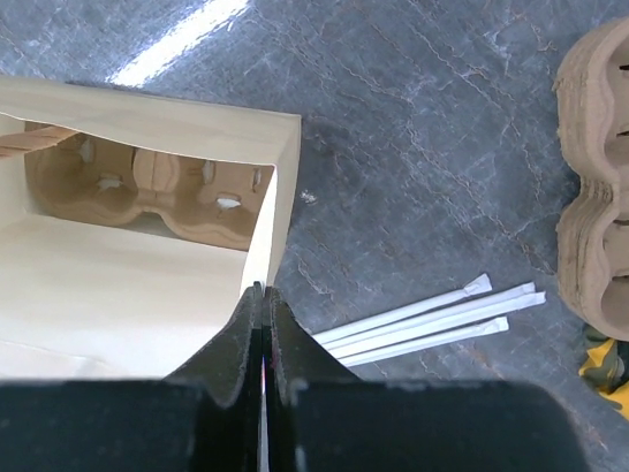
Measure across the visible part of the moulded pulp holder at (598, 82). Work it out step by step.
Actual span: about 19.8 cm
Edges: (597, 29), (597, 327)
Span in pixels = 327 - 29 = 298 px
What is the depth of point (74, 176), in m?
0.378
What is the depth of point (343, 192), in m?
0.388
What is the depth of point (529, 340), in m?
0.406
